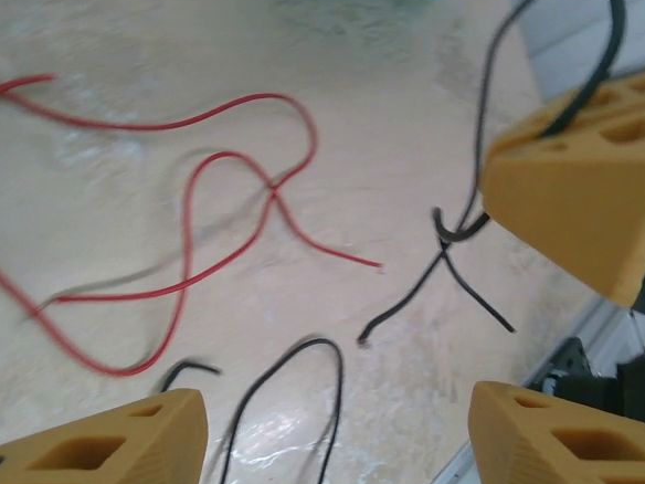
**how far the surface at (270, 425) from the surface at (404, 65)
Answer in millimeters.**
342

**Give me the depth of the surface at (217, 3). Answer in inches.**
11.8

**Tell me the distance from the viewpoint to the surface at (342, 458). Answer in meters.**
0.291

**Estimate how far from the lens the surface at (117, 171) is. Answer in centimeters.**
23.9

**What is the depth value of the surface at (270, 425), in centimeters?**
26.5

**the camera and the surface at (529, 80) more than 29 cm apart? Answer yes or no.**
Yes

